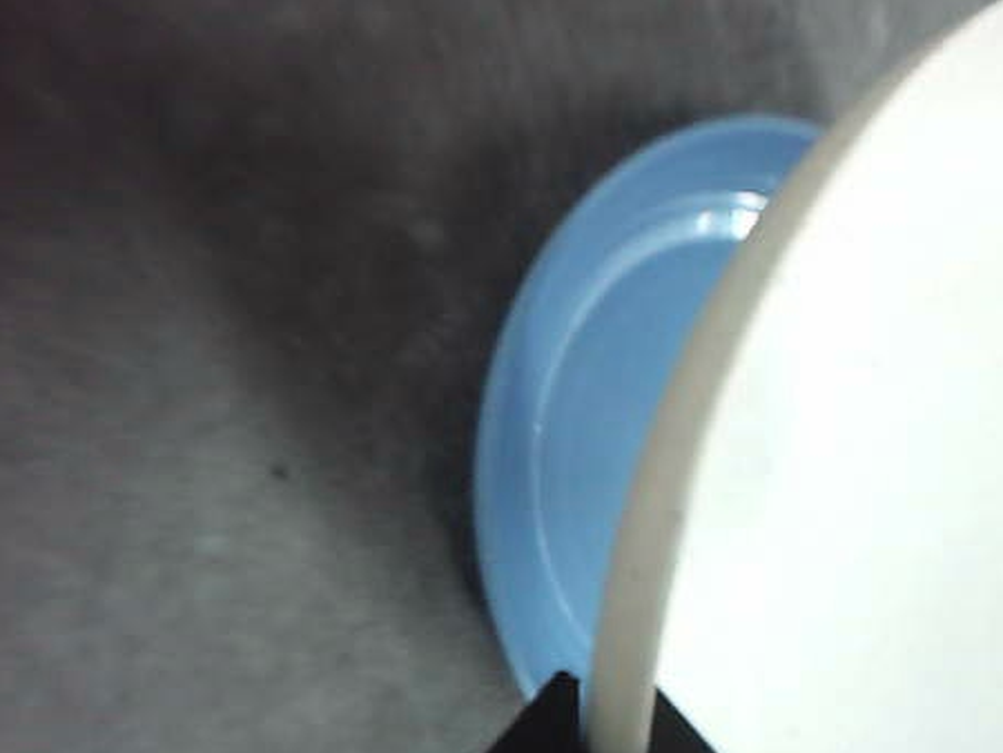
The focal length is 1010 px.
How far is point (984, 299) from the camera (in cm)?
17.7
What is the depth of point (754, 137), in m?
0.283
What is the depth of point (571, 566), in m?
0.275
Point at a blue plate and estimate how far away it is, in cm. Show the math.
Pixel: (573, 411)
Edges: (492, 621), (705, 123)
Span in the image = √((705 - 492)² + (621 - 123)²) = 542 px
Actual span ≈ 14.2 cm
Depth = focal length · actual span / span in the image = 1010 · 14.2 / 542 = 26.5 cm
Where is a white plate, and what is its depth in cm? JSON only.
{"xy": [988, 524], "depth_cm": 19.3}
